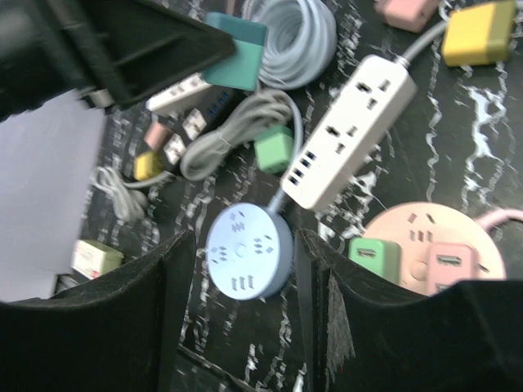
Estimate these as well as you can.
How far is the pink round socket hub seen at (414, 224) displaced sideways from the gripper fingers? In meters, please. 0.131m right
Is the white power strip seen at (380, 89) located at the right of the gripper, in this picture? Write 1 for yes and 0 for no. 1
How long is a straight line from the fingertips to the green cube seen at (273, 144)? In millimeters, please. 230mm
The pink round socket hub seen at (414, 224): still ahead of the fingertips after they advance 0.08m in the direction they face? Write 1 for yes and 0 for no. 0
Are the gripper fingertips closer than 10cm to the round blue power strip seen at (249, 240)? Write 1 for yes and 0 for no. 0
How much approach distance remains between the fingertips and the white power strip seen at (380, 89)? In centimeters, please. 18.2cm
